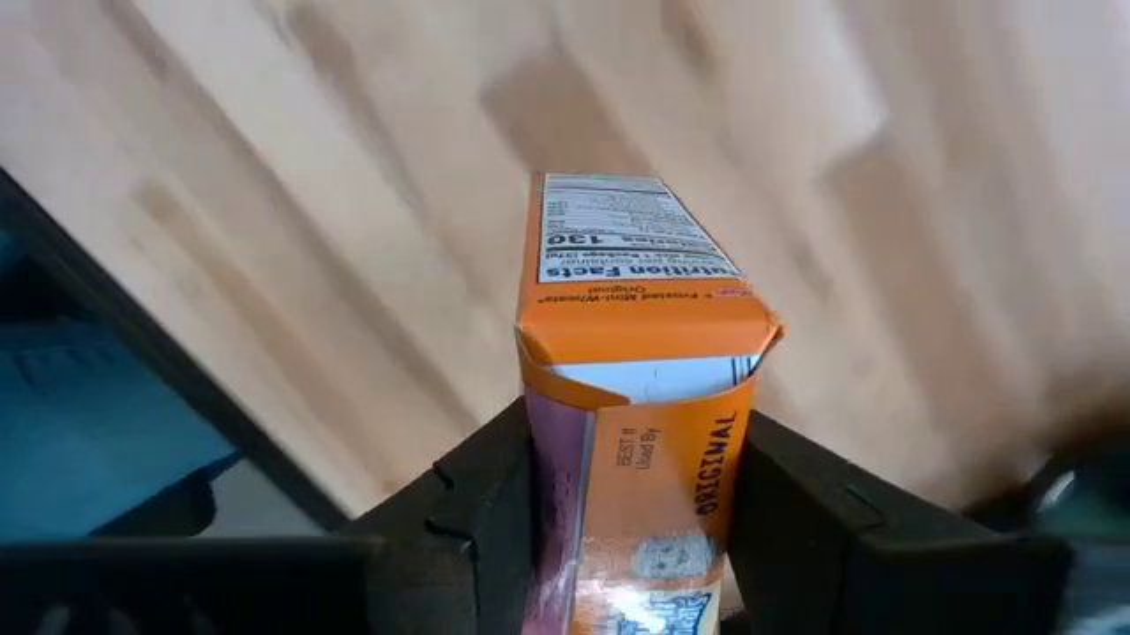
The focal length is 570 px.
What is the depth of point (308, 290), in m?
0.260
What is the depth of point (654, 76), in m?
0.223
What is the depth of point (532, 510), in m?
0.089
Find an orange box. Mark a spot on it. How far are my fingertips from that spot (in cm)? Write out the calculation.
Where the fingertips would meet: pixel (631, 414), depth ≈ 10.9 cm
Orange box: pixel (648, 328), depth ≈ 7.5 cm
Ahead = object depth − fingertip depth = 7.5 − 10.9 = -3.4 cm
Right of the fingertips ≈ -0.1 cm
Down from the fingertips ≈ -1.7 cm
Total distance = √(ahead² + right² + down²) = √((-3.4)² + (-0.1)² + (-1.7)²) = 3.8 cm
